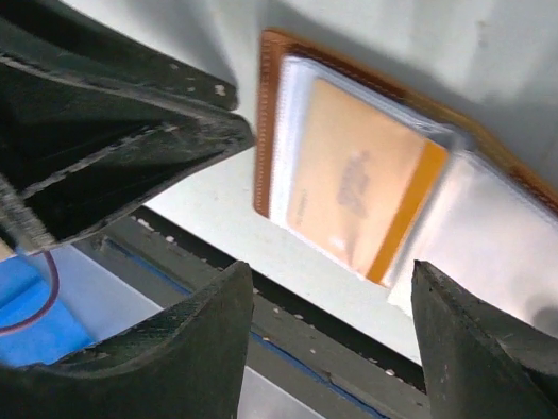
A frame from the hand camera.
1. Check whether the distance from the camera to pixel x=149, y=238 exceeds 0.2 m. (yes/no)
Yes
